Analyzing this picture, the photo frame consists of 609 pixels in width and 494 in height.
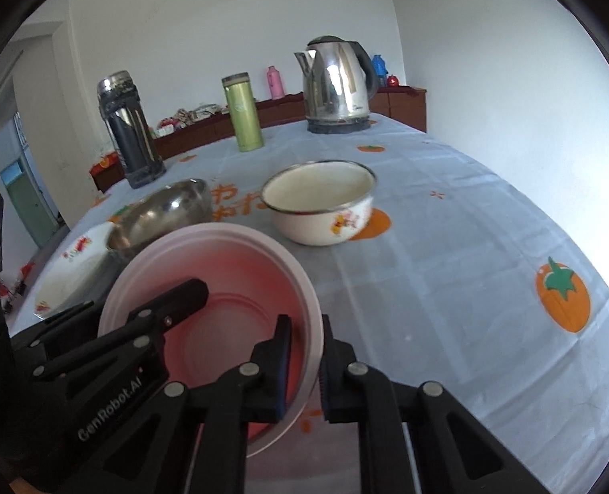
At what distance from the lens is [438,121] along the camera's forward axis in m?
1.816

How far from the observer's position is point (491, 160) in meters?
1.304

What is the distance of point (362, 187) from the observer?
0.727 ft

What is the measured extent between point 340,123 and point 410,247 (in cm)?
41.3

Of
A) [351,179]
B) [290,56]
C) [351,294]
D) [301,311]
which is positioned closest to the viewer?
[301,311]

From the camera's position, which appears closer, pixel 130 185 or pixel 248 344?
pixel 248 344

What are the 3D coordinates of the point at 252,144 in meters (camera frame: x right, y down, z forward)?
(-0.115, -0.233, 0.510)

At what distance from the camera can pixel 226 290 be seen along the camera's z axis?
0.489 ft

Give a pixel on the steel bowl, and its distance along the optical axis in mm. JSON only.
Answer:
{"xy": [163, 215], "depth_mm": 250}

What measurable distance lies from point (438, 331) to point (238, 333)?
0.131 meters

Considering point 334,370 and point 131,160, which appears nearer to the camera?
point 334,370

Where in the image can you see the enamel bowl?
(319, 207)

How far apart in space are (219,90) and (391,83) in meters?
1.723

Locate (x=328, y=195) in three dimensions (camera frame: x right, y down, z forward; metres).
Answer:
(0.025, -0.055, 0.260)

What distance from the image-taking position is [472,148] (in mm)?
1478

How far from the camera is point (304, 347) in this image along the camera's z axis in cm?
9.3

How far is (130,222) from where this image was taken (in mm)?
238

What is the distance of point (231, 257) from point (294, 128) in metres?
0.577

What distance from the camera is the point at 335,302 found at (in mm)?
169
